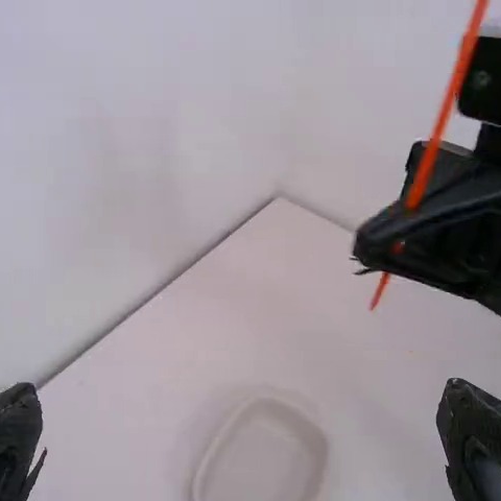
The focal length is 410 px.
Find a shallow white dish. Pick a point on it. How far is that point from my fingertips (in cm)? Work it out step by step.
Where the fingertips would meet: pixel (240, 402), depth ~ 9.5 cm
Shallow white dish: pixel (267, 454), depth ~ 56.4 cm
Ahead = object depth - fingertip depth = 56.4 - 9.5 = 46.9 cm
Right of the fingertips ~ 4.0 cm
Down from the fingertips ~ 24.4 cm
Total distance = sqrt(ahead**2 + right**2 + down**2) = sqrt(46.9**2 + 4.0**2 + 24.4**2) = 53.0 cm
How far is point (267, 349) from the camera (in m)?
0.704
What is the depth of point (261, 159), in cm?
90.2
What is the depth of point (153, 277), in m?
0.743
